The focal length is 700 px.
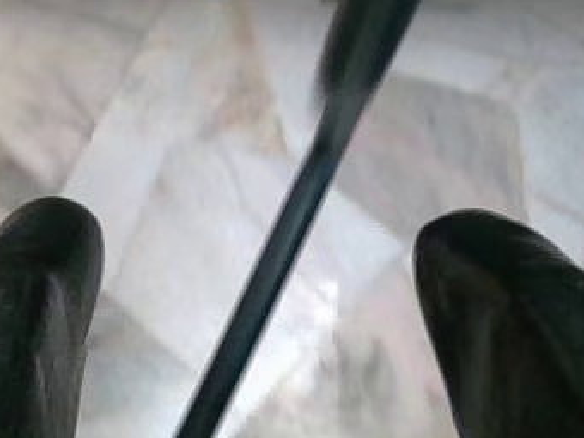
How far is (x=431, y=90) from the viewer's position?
100.3 cm

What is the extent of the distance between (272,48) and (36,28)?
1.123ft

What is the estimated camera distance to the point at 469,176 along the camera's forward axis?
0.955 metres

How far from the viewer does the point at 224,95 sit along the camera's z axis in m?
0.963

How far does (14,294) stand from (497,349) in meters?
0.052

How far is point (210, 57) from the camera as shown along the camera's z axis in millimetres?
985

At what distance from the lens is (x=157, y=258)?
862 mm

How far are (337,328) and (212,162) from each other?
26.9cm

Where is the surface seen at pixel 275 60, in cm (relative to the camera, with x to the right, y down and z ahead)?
(-2.4, -22.4, 99.5)

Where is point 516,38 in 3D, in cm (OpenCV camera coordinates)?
(32.2, -26.2, 105.4)

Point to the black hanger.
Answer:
(316, 139)

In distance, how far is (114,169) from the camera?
2.959ft

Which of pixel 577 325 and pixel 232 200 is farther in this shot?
pixel 232 200

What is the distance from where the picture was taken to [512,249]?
87 millimetres

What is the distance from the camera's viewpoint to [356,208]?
3.011ft

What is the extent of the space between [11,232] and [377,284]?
0.810 metres

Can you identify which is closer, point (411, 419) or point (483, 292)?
point (483, 292)

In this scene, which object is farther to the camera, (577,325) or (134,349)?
(134,349)
